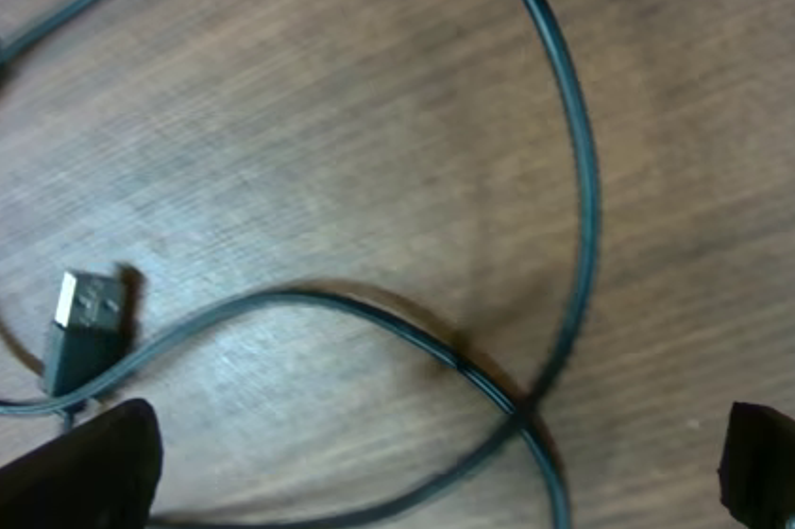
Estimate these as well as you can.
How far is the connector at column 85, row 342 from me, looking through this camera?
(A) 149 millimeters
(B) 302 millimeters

(A) 149 millimeters

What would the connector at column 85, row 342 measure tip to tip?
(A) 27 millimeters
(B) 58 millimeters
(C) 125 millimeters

(A) 27 millimeters

